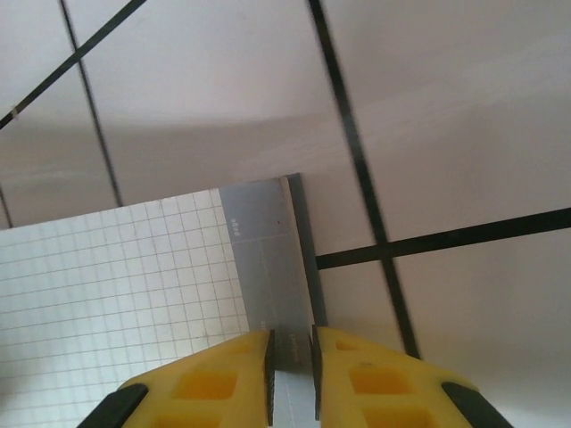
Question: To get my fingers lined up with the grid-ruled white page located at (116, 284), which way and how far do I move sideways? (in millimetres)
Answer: 62 millimetres left

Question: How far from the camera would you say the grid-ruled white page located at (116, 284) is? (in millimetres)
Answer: 124 millimetres

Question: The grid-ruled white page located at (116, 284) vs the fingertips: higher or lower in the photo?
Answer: higher

